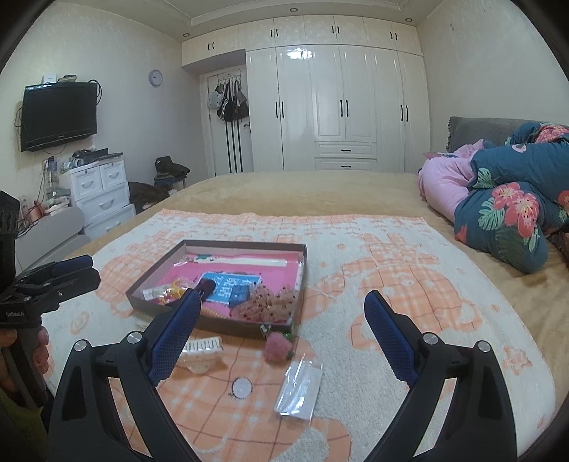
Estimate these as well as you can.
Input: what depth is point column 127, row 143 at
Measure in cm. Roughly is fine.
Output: 169 cm
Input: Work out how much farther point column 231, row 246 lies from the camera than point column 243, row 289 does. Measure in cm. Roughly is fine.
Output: 14 cm
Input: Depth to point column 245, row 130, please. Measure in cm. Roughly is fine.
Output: 306 cm
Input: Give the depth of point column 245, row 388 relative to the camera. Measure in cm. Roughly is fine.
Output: 20 cm
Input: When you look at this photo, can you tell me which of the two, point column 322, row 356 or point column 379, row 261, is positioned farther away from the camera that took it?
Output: Point column 379, row 261
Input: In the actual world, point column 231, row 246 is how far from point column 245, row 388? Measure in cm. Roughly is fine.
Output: 33 cm
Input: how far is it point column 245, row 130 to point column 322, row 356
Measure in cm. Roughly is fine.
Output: 336 cm
